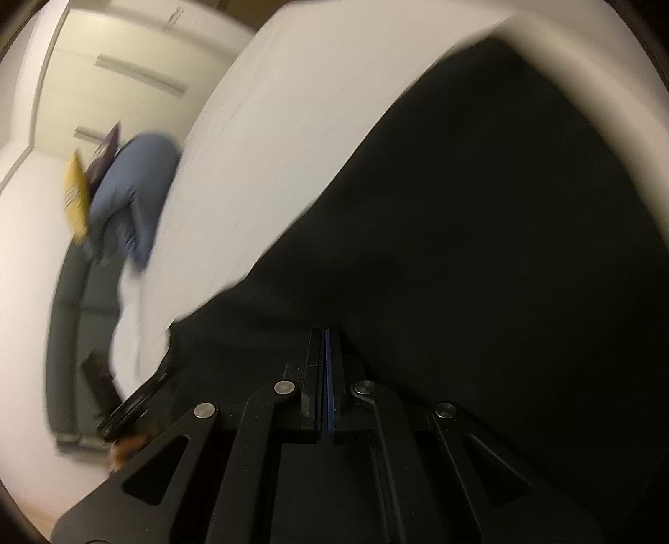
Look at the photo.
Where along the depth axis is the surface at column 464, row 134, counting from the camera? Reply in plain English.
The depth is 10.8 cm.
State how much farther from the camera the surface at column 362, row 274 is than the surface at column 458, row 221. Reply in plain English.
About 3.0 cm further away.
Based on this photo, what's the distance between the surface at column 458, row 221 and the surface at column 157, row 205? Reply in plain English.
That's roughly 126.7 cm.
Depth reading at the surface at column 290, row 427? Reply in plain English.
Roughly 6.7 cm from the viewpoint.
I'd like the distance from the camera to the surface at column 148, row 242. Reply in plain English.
Somewhere near 102.6 cm.
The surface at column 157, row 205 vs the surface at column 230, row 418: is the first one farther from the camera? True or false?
true
